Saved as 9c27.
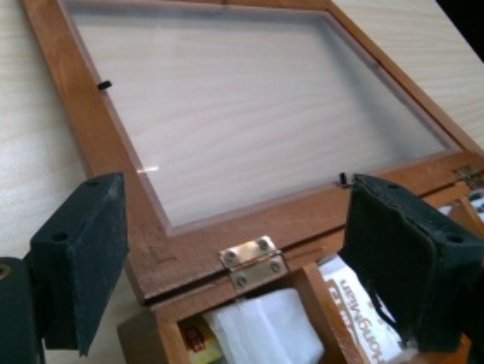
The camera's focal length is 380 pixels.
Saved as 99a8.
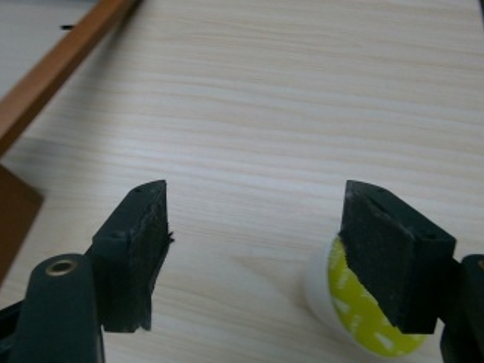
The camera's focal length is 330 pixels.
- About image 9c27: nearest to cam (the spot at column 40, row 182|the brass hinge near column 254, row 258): The brass hinge near column 254, row 258.
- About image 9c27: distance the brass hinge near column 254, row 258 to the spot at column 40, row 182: 0.102 m.
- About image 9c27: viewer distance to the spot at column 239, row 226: 0.147 m.
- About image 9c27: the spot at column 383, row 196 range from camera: 0.090 m.
